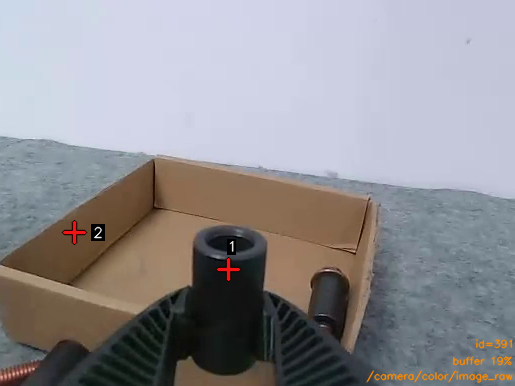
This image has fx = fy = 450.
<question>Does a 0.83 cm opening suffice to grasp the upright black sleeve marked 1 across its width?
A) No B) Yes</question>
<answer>A</answer>
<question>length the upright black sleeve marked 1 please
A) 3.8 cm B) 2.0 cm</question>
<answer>A</answer>
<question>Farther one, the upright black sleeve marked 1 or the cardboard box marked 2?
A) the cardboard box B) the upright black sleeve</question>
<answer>A</answer>
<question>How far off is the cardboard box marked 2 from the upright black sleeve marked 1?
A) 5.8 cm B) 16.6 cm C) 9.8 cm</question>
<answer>B</answer>
